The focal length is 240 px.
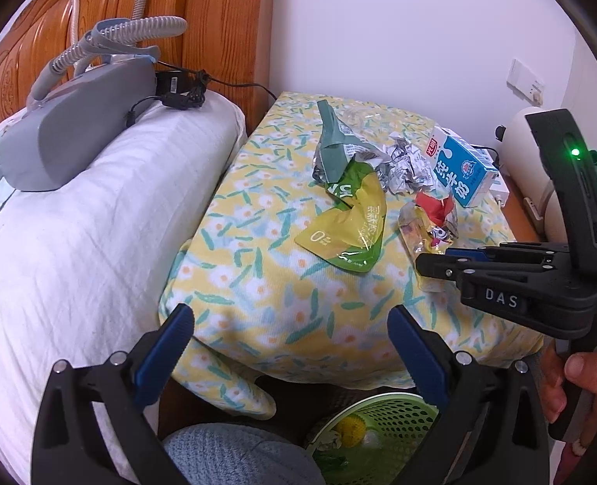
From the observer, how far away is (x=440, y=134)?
0.26 meters

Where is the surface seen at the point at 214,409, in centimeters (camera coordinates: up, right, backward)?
(-18.5, -9.1, -20.7)

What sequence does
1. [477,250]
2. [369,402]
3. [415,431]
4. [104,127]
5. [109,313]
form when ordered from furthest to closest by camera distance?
[415,431]
[369,402]
[104,127]
[477,250]
[109,313]

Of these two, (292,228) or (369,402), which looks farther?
(369,402)

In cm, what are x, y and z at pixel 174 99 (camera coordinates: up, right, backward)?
(18.4, -15.6, -23.7)

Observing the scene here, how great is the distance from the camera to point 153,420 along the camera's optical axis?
12.2 centimetres

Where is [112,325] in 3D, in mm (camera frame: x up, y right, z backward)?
(-54, -121, -114)

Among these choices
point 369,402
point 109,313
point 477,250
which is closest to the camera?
point 109,313

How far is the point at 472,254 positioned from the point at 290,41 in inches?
21.30

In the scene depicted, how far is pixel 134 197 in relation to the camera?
6.28 inches

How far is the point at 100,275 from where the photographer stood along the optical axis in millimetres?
119

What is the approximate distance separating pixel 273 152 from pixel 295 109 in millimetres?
171

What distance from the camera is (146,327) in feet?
0.46

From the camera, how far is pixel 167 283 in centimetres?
16.5

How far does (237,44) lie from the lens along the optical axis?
0.954ft

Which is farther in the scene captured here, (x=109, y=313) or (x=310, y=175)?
(x=310, y=175)

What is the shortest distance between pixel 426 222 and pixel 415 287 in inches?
2.11

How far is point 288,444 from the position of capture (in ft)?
0.58

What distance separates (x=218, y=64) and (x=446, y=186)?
0.41 meters

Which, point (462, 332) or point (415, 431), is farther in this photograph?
point (415, 431)

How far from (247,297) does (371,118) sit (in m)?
0.41

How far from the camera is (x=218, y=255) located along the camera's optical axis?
17.6 cm

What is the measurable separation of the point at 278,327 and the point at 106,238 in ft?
0.46
